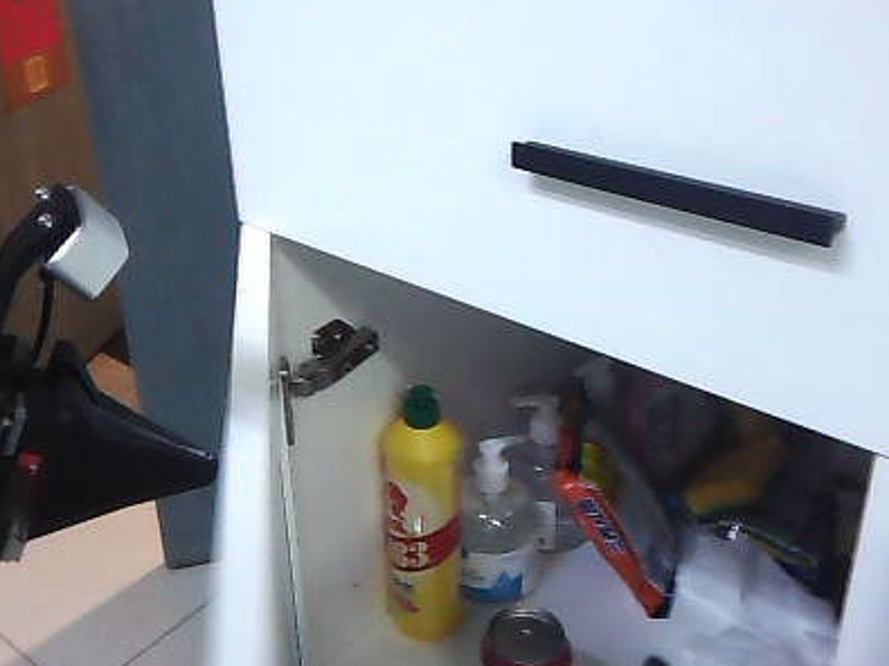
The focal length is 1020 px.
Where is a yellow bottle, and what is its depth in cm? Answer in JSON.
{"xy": [421, 516], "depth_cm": 80.4}
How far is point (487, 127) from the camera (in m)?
0.489
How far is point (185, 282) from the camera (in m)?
1.414
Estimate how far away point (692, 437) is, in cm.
100.5
